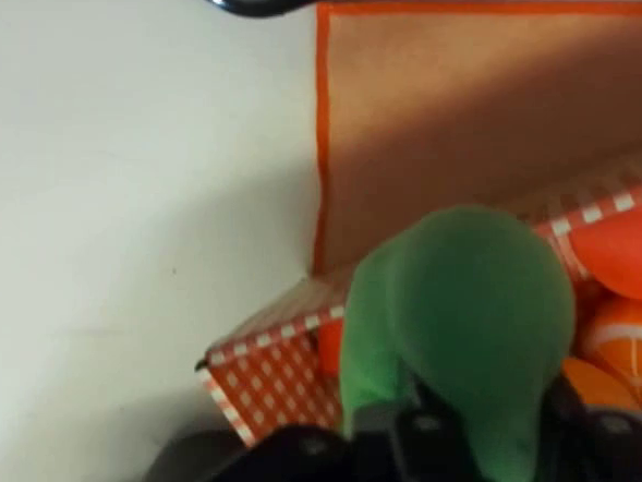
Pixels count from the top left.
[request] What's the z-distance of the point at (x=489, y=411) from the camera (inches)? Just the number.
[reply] 5.6
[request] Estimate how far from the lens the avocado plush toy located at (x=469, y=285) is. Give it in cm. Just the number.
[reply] 15.2
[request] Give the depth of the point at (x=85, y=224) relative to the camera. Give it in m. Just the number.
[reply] 0.419
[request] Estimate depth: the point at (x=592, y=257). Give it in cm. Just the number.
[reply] 32.2
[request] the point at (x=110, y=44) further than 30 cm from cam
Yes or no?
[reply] yes
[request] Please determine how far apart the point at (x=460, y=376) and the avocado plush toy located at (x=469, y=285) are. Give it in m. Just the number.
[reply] 0.019
